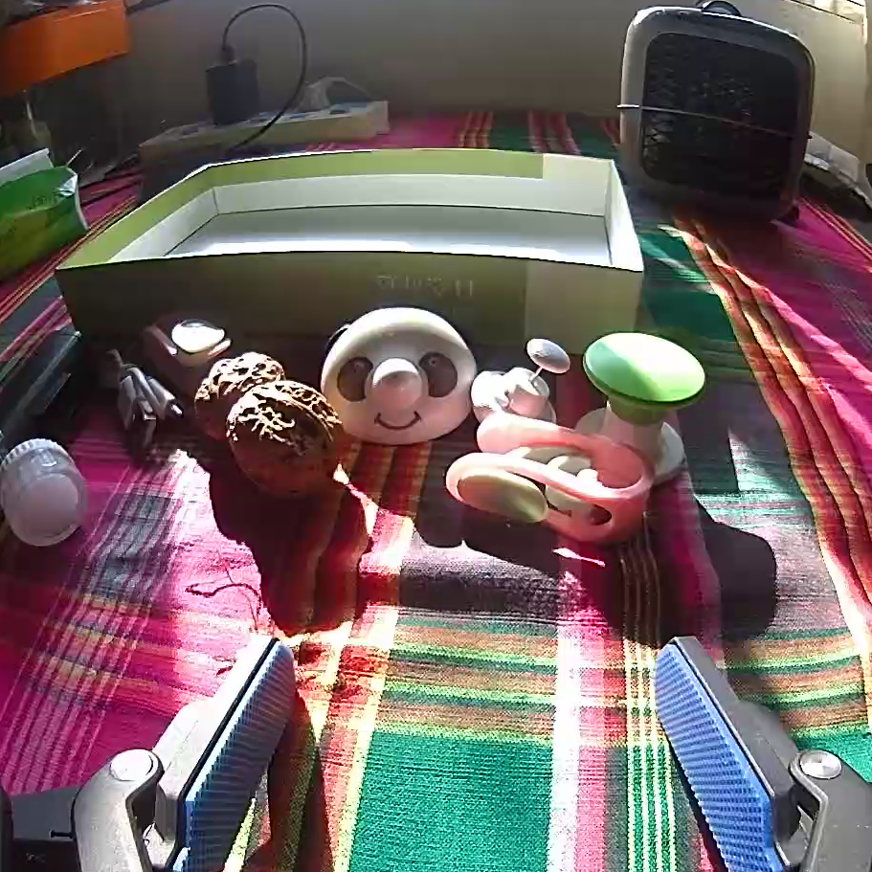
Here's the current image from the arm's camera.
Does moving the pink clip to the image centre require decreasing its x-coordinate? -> Yes
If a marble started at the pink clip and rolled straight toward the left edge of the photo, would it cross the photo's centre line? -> Yes
